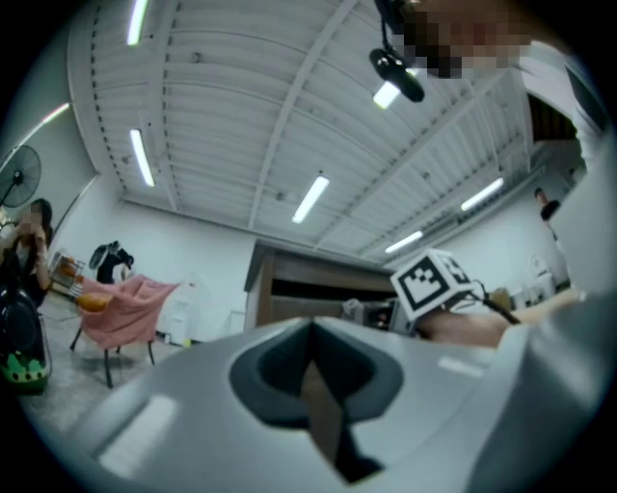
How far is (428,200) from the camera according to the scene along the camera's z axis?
2.677 m

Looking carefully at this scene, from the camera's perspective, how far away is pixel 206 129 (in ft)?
4.921

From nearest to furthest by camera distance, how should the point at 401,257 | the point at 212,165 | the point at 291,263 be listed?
the point at 291,263, the point at 212,165, the point at 401,257

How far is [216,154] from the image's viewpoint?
6.174 ft

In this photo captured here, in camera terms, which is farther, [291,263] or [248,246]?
[248,246]

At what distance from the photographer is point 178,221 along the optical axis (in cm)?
269.8

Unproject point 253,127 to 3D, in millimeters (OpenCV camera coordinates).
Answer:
(-794, -1681, 1603)

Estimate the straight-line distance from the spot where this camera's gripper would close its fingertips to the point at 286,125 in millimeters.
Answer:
2311

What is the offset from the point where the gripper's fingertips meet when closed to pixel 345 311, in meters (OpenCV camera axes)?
(0.061, 0.071, 0.155)

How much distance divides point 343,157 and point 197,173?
2643 millimetres

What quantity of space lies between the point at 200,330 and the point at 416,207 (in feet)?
17.370

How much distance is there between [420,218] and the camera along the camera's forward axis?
9.901 feet

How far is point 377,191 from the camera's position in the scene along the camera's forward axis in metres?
2.371

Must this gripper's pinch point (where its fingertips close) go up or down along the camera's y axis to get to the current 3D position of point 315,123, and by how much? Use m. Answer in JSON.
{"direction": "up", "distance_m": 1.730}

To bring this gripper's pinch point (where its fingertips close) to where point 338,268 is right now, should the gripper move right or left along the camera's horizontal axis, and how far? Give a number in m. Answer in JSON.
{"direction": "right", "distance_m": 0.056}

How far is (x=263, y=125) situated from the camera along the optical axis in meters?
1.594

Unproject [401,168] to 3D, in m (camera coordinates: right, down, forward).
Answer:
(1.455, -1.259, 1.919)

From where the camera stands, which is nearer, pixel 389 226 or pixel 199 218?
pixel 199 218

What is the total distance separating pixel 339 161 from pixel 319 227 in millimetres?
1847

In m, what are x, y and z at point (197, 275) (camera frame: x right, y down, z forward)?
(-2.164, 0.542, 2.348)

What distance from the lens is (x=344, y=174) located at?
2333 mm

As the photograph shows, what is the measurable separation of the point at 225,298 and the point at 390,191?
4011mm

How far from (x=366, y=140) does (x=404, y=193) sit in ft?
4.768

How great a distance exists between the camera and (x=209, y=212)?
3.050 metres

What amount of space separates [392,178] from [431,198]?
1439 millimetres

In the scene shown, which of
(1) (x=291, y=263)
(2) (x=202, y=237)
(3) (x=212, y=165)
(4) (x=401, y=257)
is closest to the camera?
(1) (x=291, y=263)

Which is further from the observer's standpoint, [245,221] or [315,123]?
[245,221]
